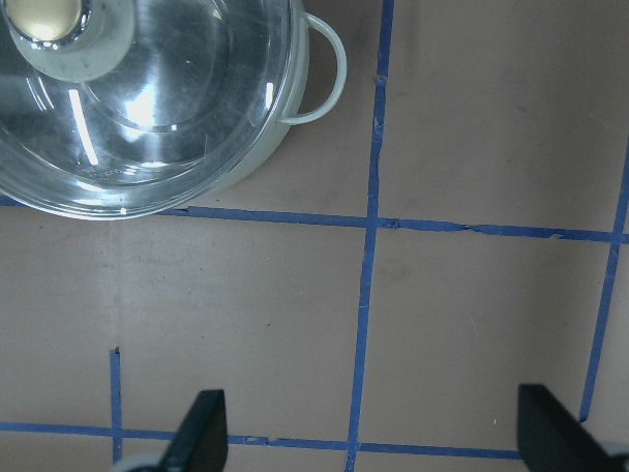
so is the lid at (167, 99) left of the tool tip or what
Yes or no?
Yes

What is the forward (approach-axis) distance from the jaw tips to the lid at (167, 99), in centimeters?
Roughly 18.8 centimeters.

